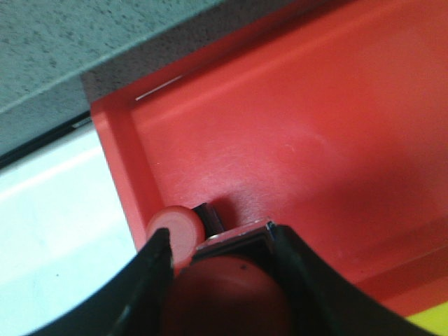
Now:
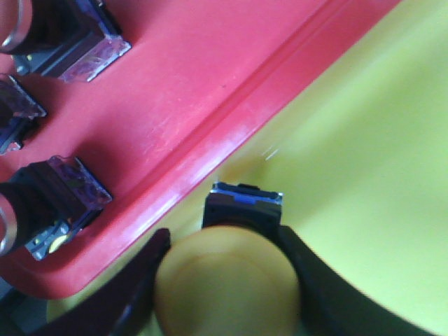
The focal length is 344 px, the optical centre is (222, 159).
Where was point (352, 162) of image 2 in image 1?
out of view
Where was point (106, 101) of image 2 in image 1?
hidden
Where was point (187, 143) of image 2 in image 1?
hidden
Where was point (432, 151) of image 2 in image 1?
out of view
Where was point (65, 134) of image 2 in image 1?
hidden
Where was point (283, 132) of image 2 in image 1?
hidden
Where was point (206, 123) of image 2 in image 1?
hidden
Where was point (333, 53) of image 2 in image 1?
out of view
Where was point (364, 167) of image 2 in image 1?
out of view
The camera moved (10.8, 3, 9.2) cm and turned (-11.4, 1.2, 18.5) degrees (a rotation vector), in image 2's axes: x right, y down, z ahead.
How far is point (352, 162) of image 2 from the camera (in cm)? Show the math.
Same point in image 1: out of view, so can't triangulate
Depth by eye ≈ 16.5 cm
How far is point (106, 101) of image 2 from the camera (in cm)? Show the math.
Same point in image 1: hidden, so can't triangulate
Depth by eye ≈ 18.9 cm
